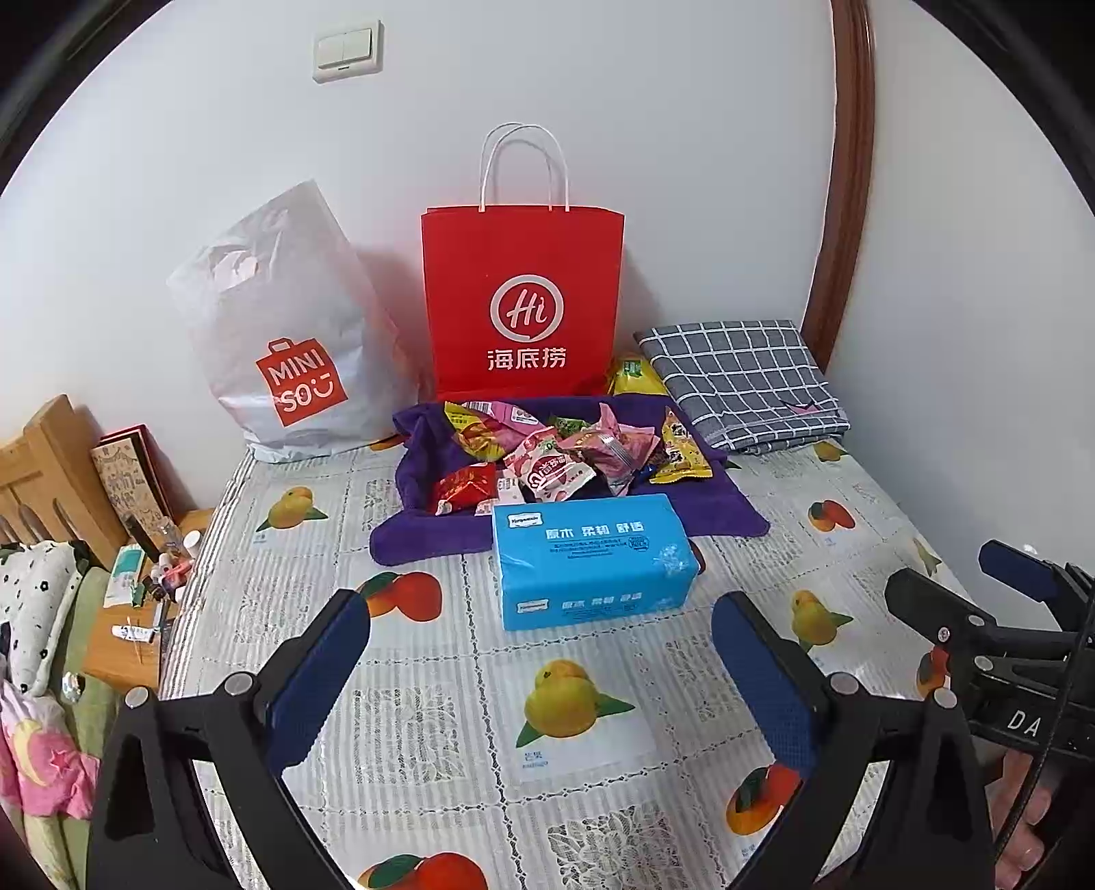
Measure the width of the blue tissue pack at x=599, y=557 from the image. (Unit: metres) The blue tissue pack at x=599, y=557: about 0.10 metres.
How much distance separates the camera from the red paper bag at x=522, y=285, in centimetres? 43 centimetres, roughly.
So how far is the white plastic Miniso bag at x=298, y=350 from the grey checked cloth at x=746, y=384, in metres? Looks like 0.60 metres.
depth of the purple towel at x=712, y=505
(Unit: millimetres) Close to 388 millimetres.
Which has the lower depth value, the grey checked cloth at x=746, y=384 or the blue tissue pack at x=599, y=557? The blue tissue pack is closest.
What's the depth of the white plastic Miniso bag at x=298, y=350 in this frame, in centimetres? About 38 centimetres.
